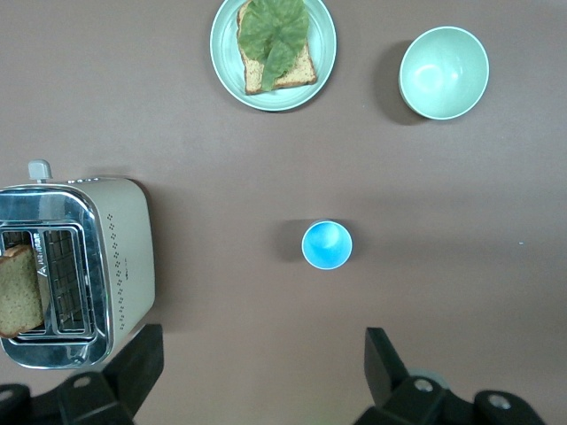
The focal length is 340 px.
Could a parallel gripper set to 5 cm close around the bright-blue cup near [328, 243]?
No
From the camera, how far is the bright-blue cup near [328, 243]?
Roughly 60.1 cm
